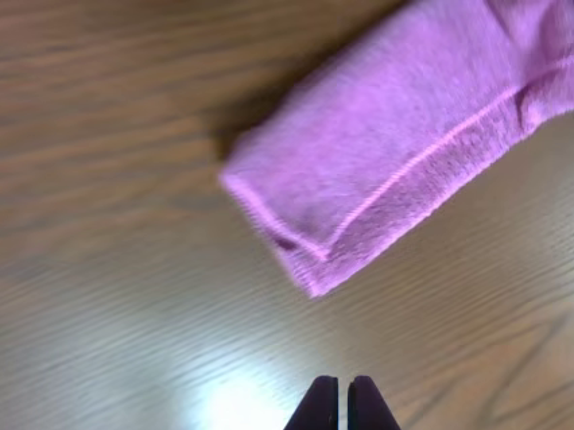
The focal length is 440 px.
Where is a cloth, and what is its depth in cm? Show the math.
Pixel: (430, 135)
Edges: (375, 29), (475, 176)
Apparent size = √((475 − 375)² + (176 − 29)²) = 178 px
Real size ≈ 10.6 cm
Distance from the camera = focal length × real size / apparent size = 440 × 10.6 / 178 = 26.2 cm
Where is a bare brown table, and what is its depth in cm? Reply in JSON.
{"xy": [66, 270], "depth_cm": 21.1}
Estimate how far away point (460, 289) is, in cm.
29.7
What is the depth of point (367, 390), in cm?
8.4
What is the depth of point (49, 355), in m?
0.214
